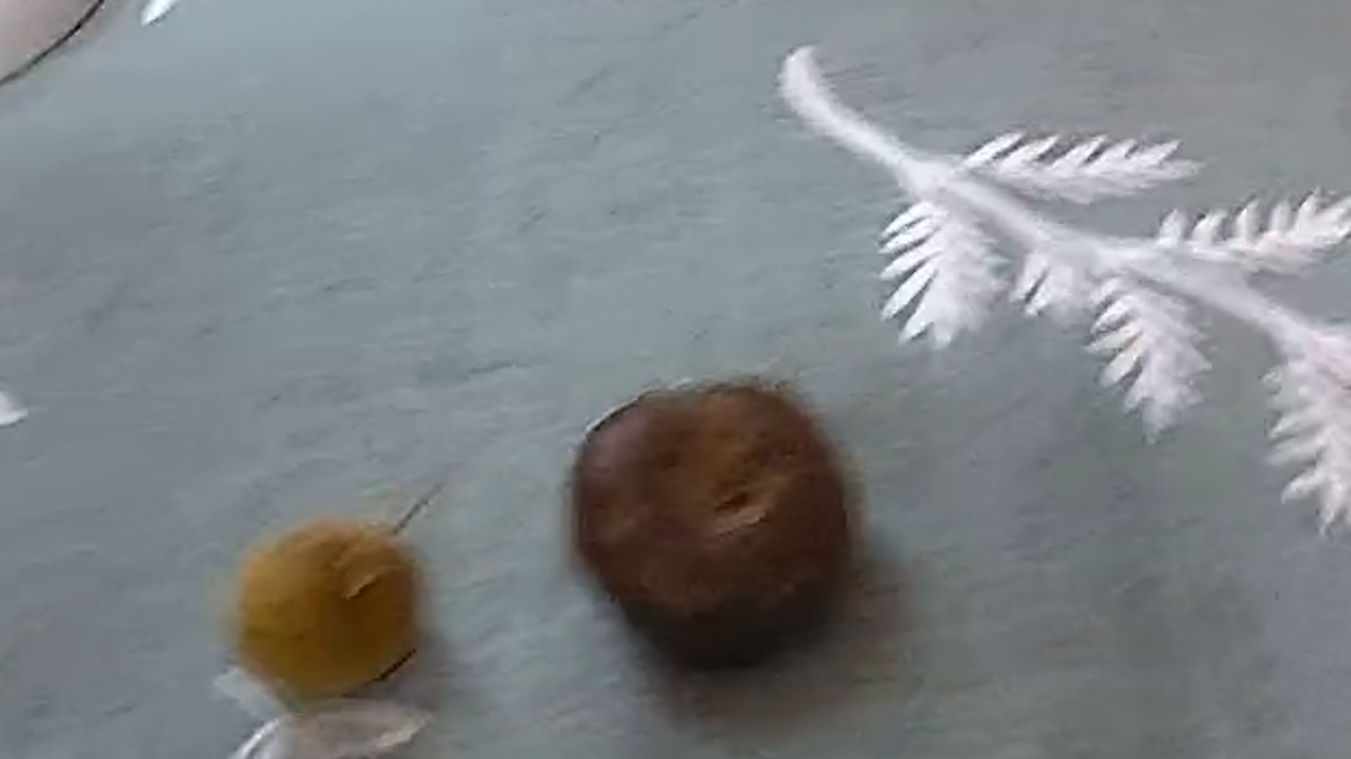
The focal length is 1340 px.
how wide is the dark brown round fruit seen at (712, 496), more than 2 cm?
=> Yes.
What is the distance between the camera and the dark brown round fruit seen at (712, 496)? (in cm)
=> 17.8 cm.
